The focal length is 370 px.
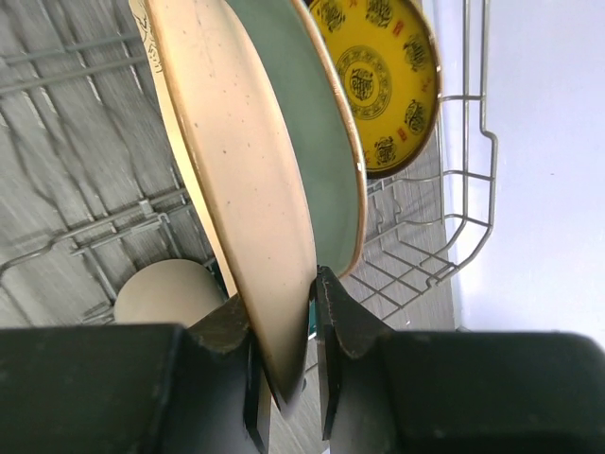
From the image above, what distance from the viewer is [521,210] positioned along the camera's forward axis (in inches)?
18.08

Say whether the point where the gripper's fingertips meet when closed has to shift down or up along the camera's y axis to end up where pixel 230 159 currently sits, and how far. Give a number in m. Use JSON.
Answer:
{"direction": "up", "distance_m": 0.032}

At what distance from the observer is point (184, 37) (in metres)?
0.071

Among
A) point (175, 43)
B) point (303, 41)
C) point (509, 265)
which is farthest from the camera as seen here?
point (509, 265)

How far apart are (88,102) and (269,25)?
0.174m

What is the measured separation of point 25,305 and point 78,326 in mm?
308

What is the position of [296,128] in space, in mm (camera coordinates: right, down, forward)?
(-3, -44, 166)

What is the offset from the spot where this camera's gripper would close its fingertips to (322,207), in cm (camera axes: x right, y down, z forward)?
(1.2, -2.7, 3.3)

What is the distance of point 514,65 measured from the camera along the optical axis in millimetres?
379

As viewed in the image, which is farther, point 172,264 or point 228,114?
point 172,264

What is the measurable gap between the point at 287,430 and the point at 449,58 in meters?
0.498

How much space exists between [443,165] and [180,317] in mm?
381

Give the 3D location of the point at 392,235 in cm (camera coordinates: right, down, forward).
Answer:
(11.2, 1.1, 46.8)

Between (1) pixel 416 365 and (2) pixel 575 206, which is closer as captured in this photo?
(1) pixel 416 365

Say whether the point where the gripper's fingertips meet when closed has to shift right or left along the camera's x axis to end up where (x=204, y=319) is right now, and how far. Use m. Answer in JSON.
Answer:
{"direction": "left", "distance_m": 0.021}

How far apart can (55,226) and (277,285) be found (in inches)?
9.71

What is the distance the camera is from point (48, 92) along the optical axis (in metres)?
0.242

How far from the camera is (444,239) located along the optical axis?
0.537 m

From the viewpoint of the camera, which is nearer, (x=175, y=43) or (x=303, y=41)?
(x=175, y=43)

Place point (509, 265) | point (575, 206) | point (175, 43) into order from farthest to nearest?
1. point (509, 265)
2. point (575, 206)
3. point (175, 43)

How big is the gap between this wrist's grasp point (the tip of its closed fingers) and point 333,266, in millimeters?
60

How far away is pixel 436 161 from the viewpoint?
47.3 cm

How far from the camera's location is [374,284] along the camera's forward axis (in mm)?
483

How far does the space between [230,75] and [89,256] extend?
0.852 feet

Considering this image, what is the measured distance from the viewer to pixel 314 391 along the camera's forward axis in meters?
0.486

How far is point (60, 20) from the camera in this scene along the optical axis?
234 millimetres

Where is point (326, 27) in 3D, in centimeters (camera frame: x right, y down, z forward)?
(1.7, -15.3, 28.4)
